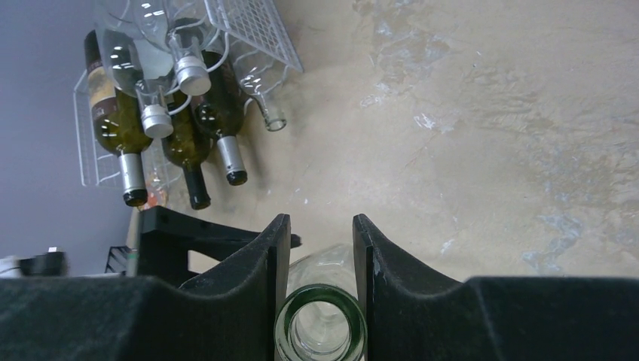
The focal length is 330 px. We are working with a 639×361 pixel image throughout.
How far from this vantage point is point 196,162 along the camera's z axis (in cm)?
52.0

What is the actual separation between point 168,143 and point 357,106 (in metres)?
0.304

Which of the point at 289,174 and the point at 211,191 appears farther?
the point at 211,191

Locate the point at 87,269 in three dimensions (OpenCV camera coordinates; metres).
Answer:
(-0.545, 0.191, 0.739)

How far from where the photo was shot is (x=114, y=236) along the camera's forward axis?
0.766 metres

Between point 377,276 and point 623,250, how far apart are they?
0.885ft

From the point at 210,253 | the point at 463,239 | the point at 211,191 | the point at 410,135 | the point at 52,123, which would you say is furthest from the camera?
the point at 52,123

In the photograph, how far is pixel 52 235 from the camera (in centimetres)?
66.9

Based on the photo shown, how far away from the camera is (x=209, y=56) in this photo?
0.410 m

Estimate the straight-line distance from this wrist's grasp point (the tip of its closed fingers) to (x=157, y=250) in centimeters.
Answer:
15.2

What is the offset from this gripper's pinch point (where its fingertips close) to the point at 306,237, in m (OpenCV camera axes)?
(-0.024, 0.053, 0.283)

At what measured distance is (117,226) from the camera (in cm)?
76.4

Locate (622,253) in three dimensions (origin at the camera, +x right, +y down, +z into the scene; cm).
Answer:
(22.9, 5.2, 25.0)

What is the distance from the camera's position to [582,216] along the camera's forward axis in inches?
10.49

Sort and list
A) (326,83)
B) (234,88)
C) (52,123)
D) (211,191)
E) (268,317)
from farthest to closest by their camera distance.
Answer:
(52,123), (211,191), (234,88), (326,83), (268,317)

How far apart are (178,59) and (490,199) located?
1.174 ft

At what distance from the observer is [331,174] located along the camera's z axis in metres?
0.419

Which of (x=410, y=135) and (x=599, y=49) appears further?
(x=410, y=135)

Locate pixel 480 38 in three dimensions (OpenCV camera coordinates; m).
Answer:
(0.156, -0.149, 0.328)

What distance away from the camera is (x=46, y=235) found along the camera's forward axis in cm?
66.1

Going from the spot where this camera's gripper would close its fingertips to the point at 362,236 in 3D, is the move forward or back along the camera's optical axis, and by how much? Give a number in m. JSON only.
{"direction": "back", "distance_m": 0.030}

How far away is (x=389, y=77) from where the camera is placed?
0.384 m

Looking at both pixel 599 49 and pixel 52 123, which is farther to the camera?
pixel 52 123

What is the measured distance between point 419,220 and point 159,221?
24.6 cm

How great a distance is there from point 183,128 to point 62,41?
1.122ft

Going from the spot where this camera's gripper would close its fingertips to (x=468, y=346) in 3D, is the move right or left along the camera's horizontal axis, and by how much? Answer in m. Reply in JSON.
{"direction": "right", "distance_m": 0.020}

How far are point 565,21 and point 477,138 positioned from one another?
123 mm
